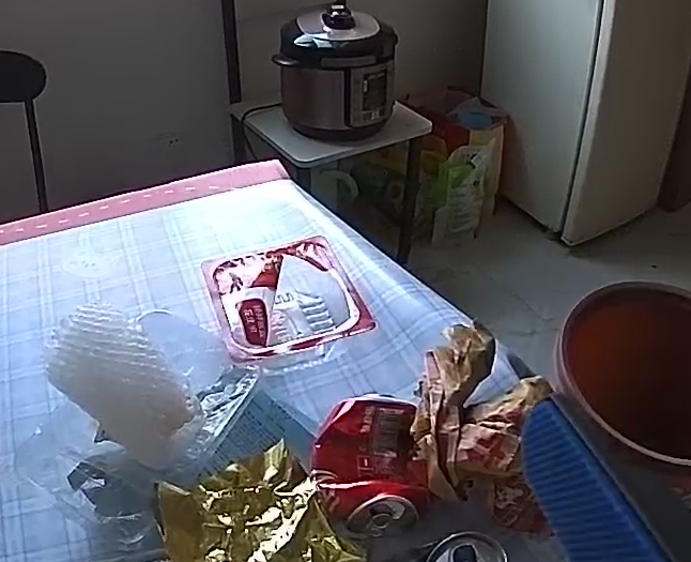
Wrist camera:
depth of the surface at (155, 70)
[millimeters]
approx. 1539mm

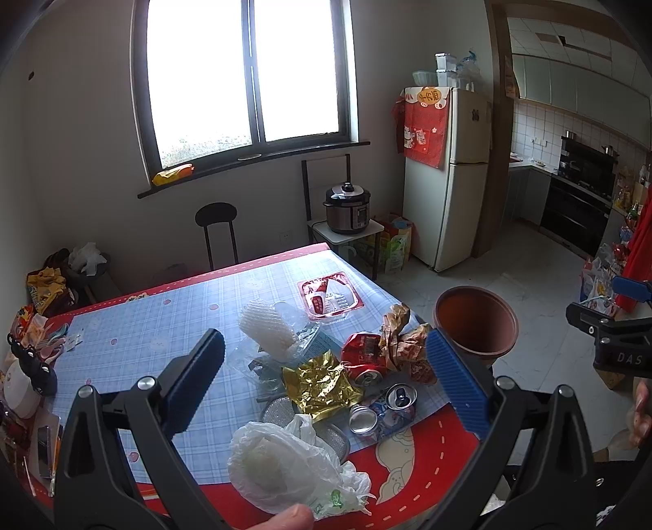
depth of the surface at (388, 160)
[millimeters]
approx. 1823mm

